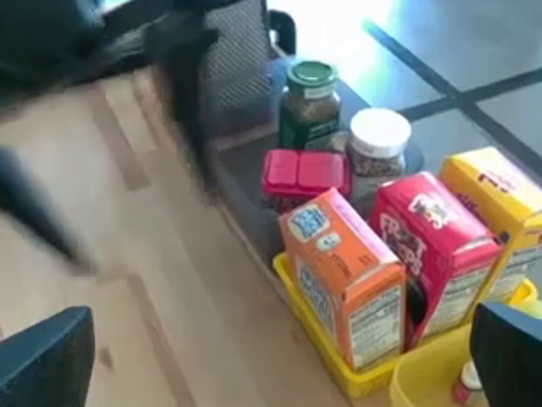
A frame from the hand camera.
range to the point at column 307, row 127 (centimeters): 50.5
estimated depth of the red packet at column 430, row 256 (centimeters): 34.4
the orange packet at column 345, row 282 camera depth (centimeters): 30.5
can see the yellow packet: Y
